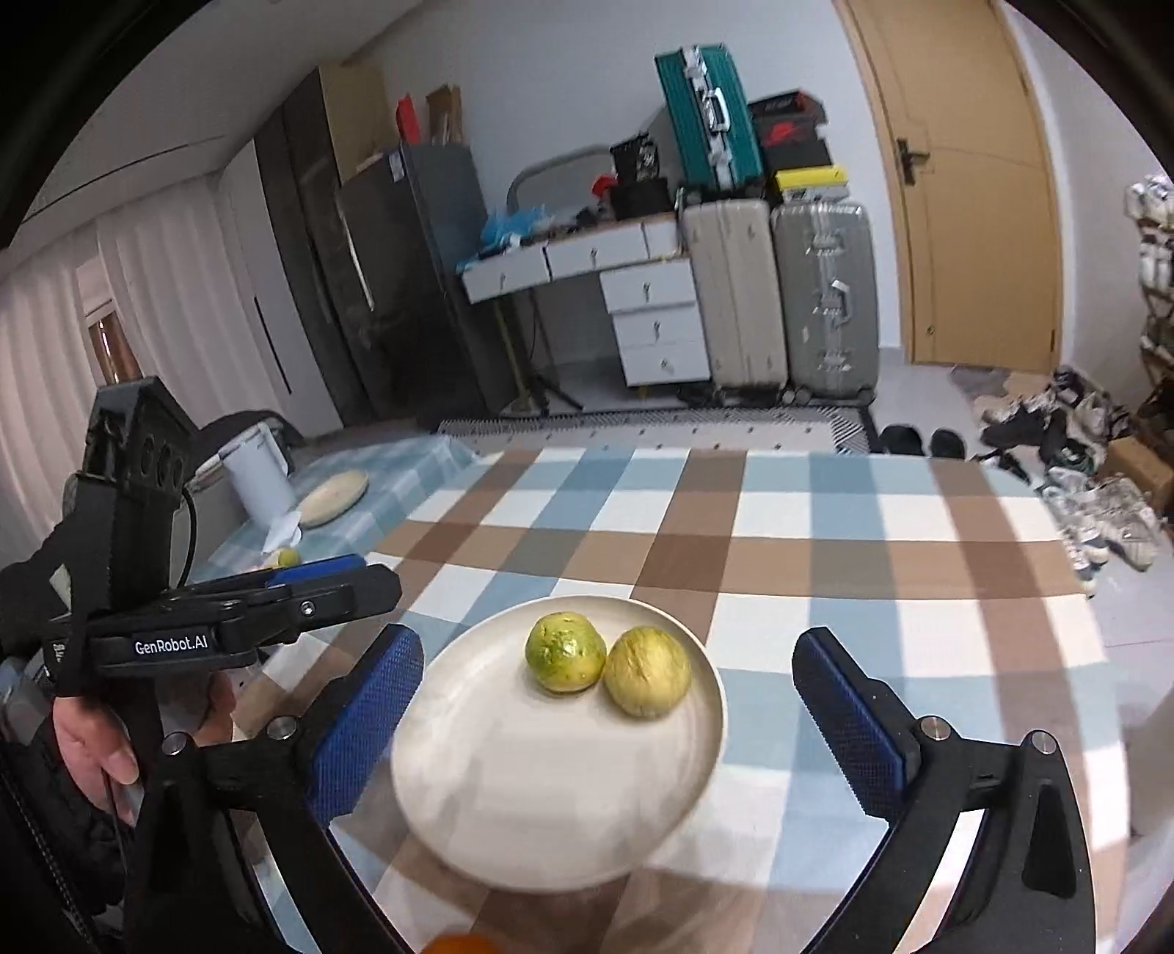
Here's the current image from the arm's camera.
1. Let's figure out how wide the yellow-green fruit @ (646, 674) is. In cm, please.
4.7
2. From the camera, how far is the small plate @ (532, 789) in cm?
21.9
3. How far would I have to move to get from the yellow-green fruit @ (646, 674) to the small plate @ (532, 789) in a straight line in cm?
9.7
